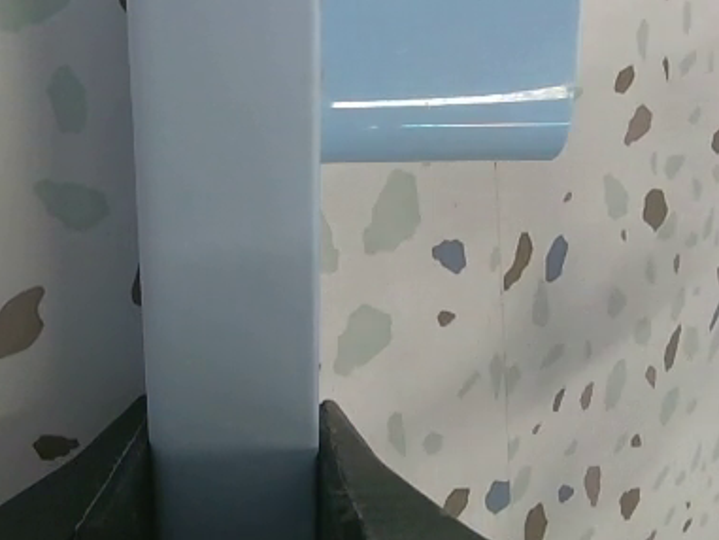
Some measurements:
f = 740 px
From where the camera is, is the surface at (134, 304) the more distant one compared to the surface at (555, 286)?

No.

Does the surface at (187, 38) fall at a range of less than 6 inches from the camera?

Yes.

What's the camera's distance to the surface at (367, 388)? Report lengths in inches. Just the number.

7.7

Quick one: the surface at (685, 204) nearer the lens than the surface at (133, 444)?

No.

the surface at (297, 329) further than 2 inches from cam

Yes.

